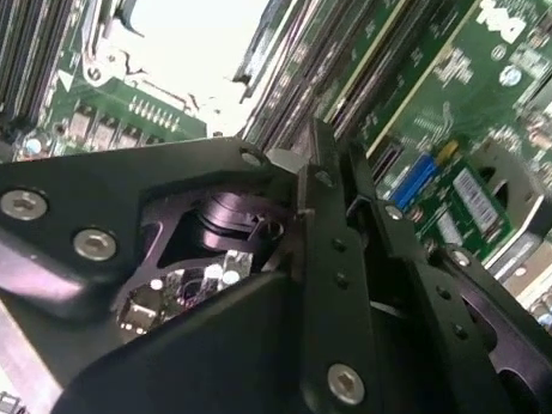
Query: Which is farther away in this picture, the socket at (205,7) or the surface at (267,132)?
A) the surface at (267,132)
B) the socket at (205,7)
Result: A)
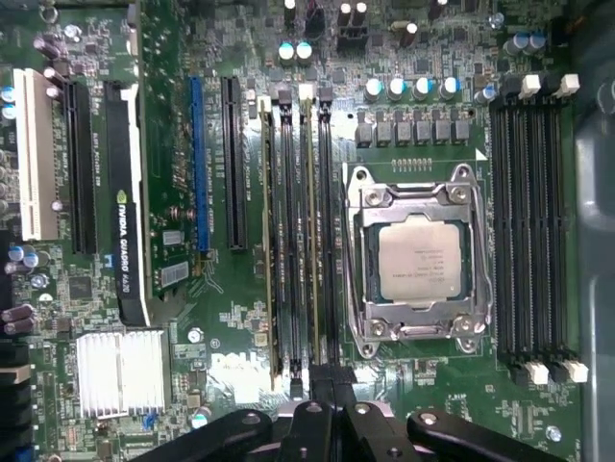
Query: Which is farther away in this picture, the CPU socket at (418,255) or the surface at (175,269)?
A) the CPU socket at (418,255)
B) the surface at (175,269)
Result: A)
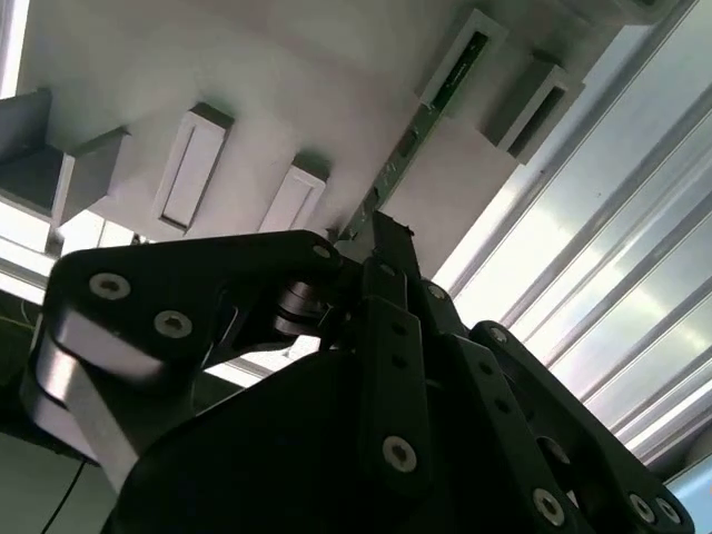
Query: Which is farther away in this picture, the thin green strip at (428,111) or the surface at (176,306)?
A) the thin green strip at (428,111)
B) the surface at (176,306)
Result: A)
